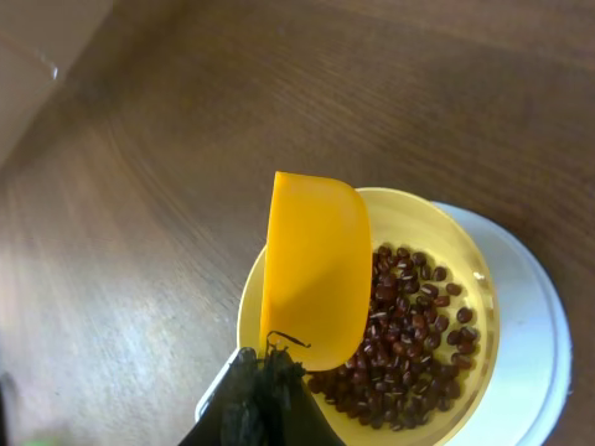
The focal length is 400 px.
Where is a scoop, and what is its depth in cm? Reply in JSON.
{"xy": [316, 268], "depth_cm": 11.8}
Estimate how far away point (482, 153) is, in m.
0.25
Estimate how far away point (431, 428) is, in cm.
16.8
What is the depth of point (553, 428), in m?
0.19
